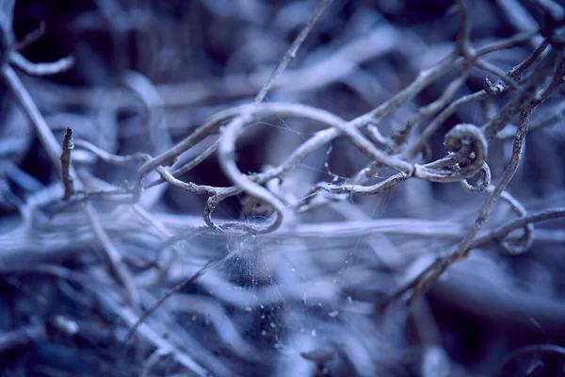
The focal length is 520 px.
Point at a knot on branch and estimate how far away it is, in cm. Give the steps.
Pixel: (467, 148)
Endpoints: (460, 124), (474, 174)
Size in pixels = √((474 − 460)² + (174 − 124)²) = 52 px
Actual size ≈ 1.3 cm
Distance from the camera = focal length × actual size / size in pixels = 520 × 1.3 / 52 = 13.0 cm
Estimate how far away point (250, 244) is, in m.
0.18
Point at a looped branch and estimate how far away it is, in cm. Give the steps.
Pixel: (243, 178)
Endpoints: (226, 125), (271, 231)
Size in pixels = √((271 − 226)² + (231 − 125)²) = 115 px
Actual size ≈ 2.8 cm
Distance from the camera = focal length × actual size / size in pixels = 520 × 2.8 / 115 = 12.7 cm
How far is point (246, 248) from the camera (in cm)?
17.8
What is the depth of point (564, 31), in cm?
12.5
